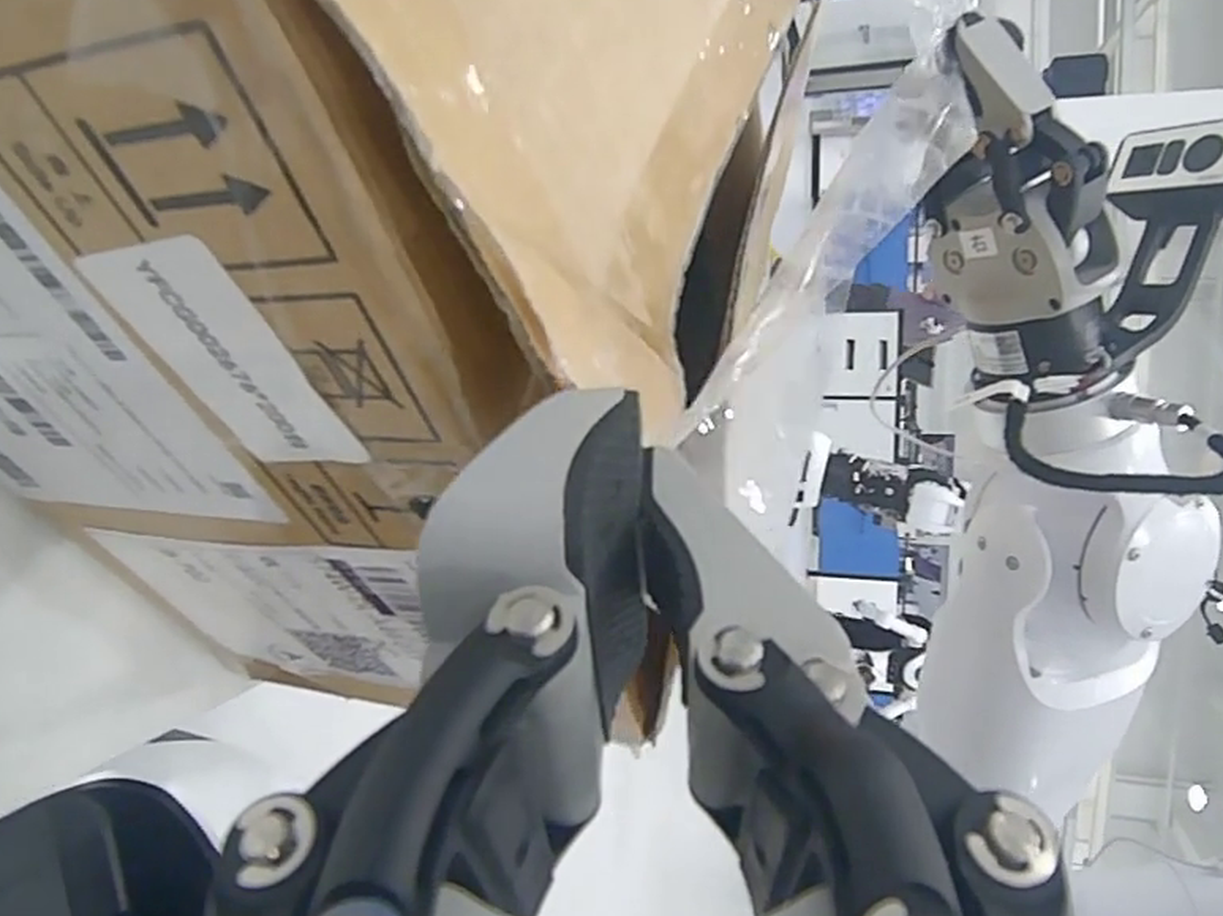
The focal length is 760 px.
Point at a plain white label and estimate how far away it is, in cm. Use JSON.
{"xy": [168, 291], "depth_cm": 11.8}
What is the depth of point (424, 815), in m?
0.070
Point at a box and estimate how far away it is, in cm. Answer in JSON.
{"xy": [280, 100], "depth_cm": 8.8}
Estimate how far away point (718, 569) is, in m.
0.103
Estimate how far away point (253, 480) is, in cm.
15.9
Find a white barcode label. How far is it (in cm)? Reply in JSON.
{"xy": [294, 610], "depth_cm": 20.8}
